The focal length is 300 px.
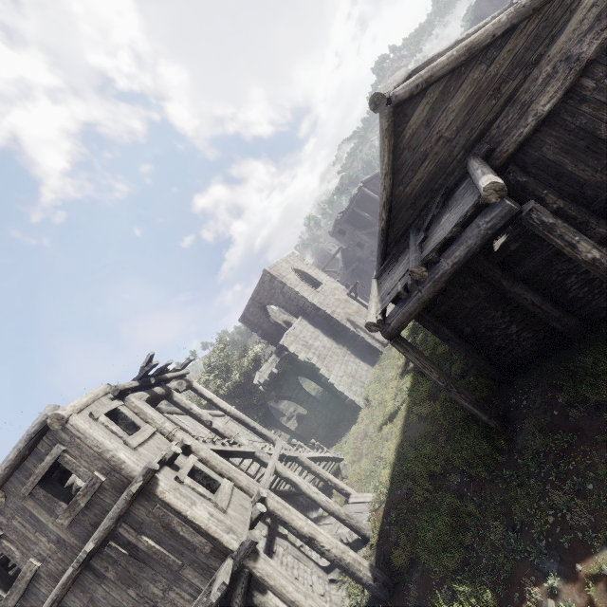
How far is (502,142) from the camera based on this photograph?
7211 mm

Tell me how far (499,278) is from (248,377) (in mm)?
20000

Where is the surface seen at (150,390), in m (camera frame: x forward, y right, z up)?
(10.69, -5.39, -3.06)

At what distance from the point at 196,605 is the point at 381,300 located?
8.66 metres

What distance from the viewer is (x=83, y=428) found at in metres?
7.45

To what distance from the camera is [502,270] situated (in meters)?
8.35

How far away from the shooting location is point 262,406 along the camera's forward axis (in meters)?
23.7

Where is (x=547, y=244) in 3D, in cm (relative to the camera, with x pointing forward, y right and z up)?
(771, 620, 151)

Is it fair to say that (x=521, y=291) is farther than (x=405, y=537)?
No

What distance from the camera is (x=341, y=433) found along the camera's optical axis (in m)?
20.1

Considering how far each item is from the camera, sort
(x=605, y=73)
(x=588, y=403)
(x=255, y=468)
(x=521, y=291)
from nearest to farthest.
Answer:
(x=605, y=73) < (x=588, y=403) < (x=521, y=291) < (x=255, y=468)

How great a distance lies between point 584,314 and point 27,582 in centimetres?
1519

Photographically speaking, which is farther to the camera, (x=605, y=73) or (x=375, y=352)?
(x=375, y=352)

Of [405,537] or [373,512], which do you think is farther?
[373,512]

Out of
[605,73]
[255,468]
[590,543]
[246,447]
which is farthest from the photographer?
[255,468]

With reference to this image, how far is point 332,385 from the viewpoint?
19.9 metres

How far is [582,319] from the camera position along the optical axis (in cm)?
821

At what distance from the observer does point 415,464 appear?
1044 cm

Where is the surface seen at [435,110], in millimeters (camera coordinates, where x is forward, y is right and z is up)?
(7371, 3213, 4688)

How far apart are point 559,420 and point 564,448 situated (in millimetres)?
751

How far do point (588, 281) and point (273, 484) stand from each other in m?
13.6

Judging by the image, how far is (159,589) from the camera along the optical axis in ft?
22.5

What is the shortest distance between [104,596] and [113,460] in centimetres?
291
